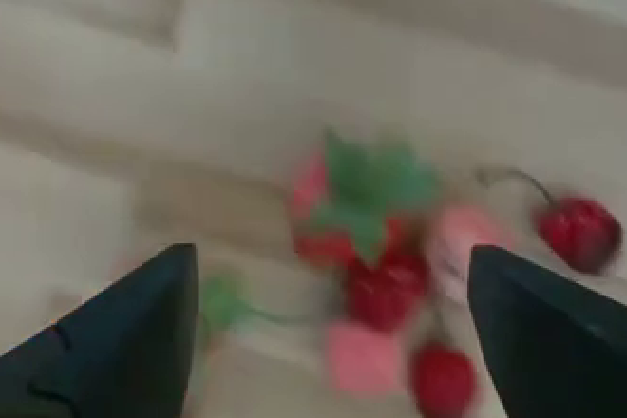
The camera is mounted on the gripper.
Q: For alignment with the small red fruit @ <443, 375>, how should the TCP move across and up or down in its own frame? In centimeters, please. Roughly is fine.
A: It's 3 centimeters to the right and 7 centimeters down in the gripper's frame.
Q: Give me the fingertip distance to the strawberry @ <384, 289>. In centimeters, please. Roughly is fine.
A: It measures 7 centimeters.
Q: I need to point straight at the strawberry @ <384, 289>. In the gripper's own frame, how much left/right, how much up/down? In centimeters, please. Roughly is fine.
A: To center the strawberry @ <384, 289> on the tool axis, the gripper moves 2 centimeters to the right and 4 centimeters down.
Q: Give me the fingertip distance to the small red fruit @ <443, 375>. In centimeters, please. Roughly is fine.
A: It measures 9 centimeters.
